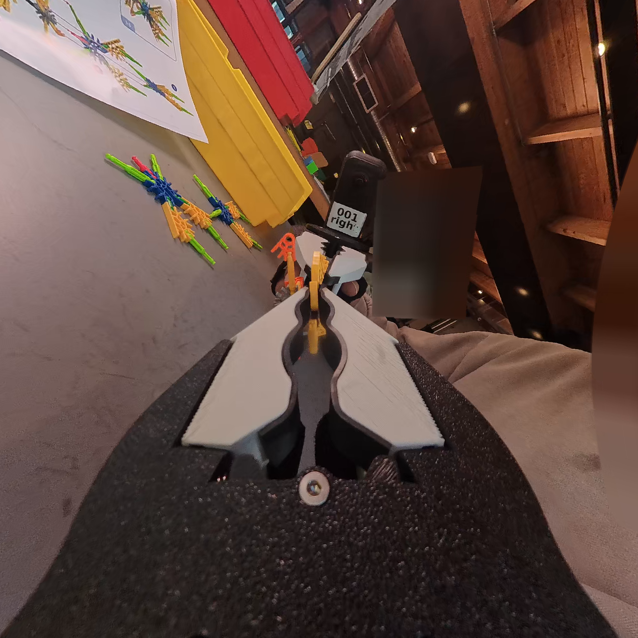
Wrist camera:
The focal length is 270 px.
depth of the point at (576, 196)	3.4 m
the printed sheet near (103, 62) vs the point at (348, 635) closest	the point at (348, 635)
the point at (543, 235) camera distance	3.9 m
